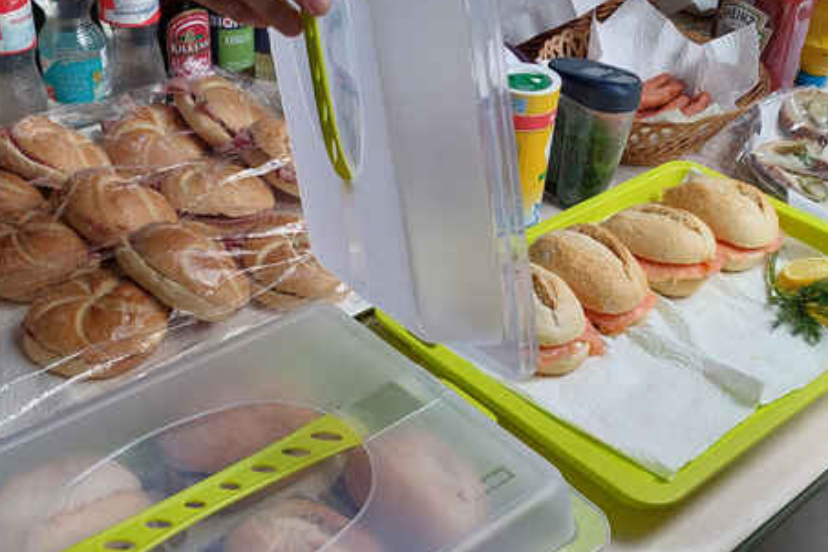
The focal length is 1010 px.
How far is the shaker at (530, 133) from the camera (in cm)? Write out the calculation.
Opposite edges: (513, 63), (533, 223)
Real size ≈ 14.9 cm
Size in the image = √((533 − 513)² + (223 − 63)²) = 161 px
Depth = focal length × real size ÷ size in the image = 1010 × 14.9 ÷ 161 = 93.5 cm
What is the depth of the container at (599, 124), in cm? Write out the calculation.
Opposite edges: (571, 57), (566, 209)
Real size ≈ 14.2 cm
Size in the image = √((571 − 566)² + (209 − 57)²) = 152 px
Depth = focal length × real size ÷ size in the image = 1010 × 14.2 ÷ 152 = 94.4 cm
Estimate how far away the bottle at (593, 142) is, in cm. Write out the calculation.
Opposite edges: (577, 58), (572, 207)
Real size ≈ 13.9 cm
Size in the image = √((577 − 572)² + (207 − 58)²) = 149 px
Depth = focal length × real size ÷ size in the image = 1010 × 13.9 ÷ 149 = 94.2 cm
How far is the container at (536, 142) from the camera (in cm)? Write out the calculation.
Opposite edges: (531, 63), (531, 224)
Real size ≈ 14.9 cm
Size in the image = 224 − 63 = 161 px
Depth = focal length × real size ÷ size in the image = 1010 × 14.9 ÷ 161 = 93.5 cm
